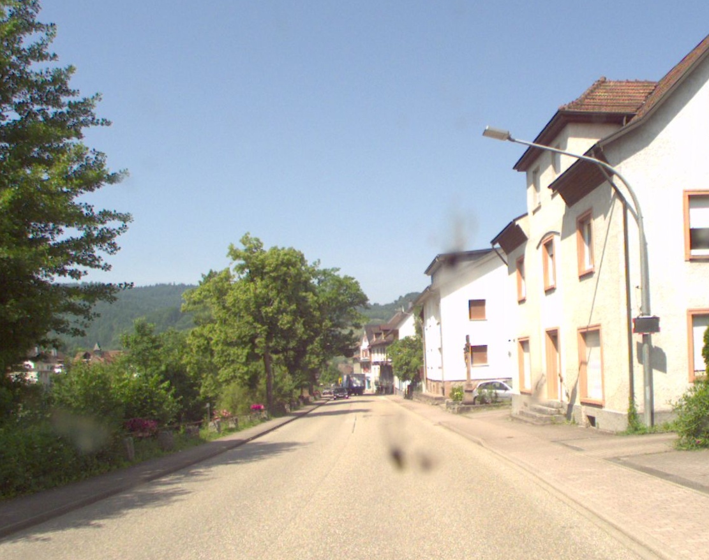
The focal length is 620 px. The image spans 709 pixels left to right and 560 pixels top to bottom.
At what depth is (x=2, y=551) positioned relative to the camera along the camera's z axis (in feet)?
22.3

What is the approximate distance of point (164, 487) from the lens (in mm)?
10712

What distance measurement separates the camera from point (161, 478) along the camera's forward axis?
12272 millimetres

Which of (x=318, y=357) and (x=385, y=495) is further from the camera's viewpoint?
(x=318, y=357)

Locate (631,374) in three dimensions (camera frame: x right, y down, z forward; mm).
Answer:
(6966, 2300, 14704)

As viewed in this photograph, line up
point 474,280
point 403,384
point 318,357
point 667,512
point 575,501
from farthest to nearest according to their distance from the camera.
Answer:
1. point 318,357
2. point 403,384
3. point 474,280
4. point 575,501
5. point 667,512

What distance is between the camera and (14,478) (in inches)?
406

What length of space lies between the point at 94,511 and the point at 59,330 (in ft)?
22.1

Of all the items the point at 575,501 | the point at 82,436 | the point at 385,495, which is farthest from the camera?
the point at 82,436

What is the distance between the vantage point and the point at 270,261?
1368 inches

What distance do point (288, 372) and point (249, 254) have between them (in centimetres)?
1129

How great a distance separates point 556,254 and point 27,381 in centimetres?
1541

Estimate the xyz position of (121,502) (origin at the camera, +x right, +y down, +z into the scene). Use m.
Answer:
(-3.58, 3.42, 9.59)

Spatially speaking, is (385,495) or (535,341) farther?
(535,341)

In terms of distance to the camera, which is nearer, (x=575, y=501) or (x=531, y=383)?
(x=575, y=501)

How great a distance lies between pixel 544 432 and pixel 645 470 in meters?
7.21

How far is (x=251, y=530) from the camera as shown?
6.50m

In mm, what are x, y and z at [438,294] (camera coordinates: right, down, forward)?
(5818, 1001, 41301)

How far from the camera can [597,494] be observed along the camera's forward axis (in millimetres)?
7489

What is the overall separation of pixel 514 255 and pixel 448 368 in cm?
1554

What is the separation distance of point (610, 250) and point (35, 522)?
1373 centimetres

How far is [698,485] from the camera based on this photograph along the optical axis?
7.38 meters

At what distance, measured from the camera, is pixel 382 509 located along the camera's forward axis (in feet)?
24.2
